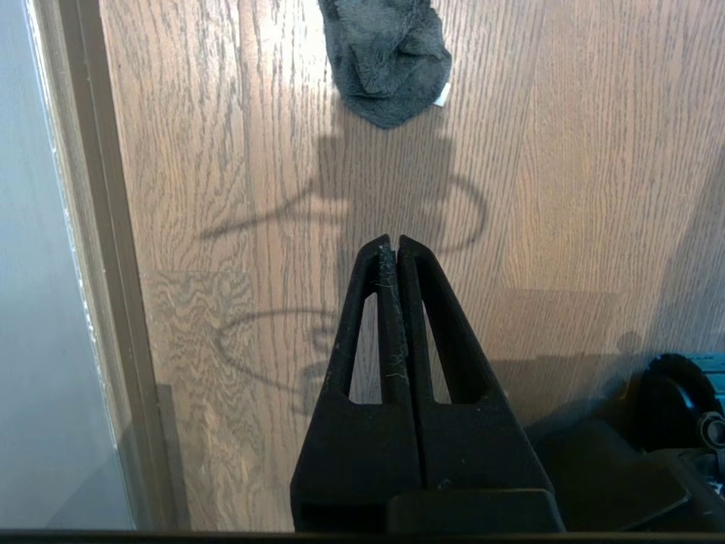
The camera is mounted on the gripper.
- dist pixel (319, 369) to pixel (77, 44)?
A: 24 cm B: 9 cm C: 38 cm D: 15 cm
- C
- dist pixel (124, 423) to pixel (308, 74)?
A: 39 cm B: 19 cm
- A
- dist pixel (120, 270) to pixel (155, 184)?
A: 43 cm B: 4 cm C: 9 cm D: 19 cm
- C
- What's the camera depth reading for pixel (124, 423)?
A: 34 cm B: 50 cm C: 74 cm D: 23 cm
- B
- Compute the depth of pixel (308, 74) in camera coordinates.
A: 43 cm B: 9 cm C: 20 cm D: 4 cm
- A
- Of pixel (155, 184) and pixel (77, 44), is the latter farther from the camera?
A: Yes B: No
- B
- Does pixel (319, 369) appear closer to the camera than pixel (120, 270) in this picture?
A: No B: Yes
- A
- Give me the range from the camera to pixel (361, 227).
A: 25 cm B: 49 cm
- B
